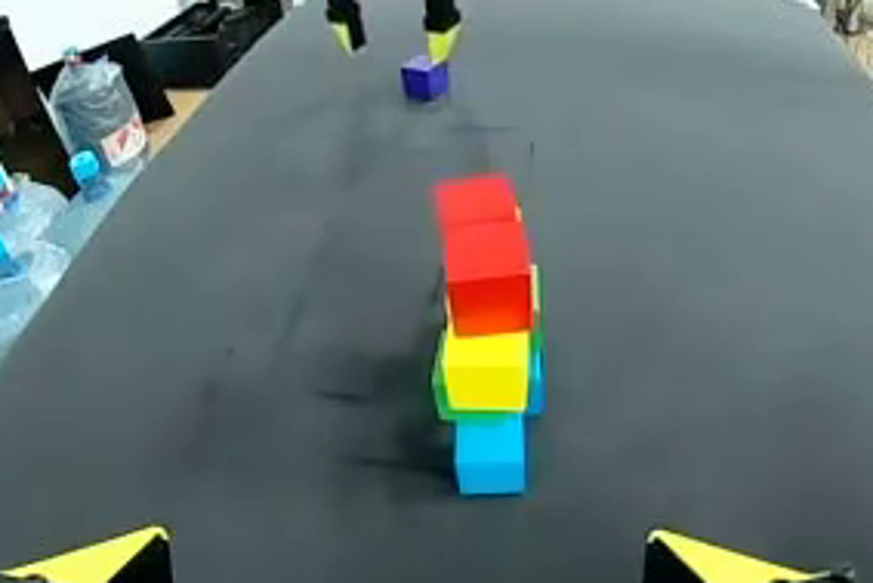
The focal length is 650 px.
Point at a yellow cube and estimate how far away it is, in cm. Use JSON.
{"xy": [485, 368], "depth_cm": 24.0}
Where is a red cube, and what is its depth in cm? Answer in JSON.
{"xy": [485, 257], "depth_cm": 23.2}
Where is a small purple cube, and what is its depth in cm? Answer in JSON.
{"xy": [424, 81], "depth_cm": 54.7}
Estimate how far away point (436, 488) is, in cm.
30.0
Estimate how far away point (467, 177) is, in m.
0.469
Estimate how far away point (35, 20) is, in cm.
201.0
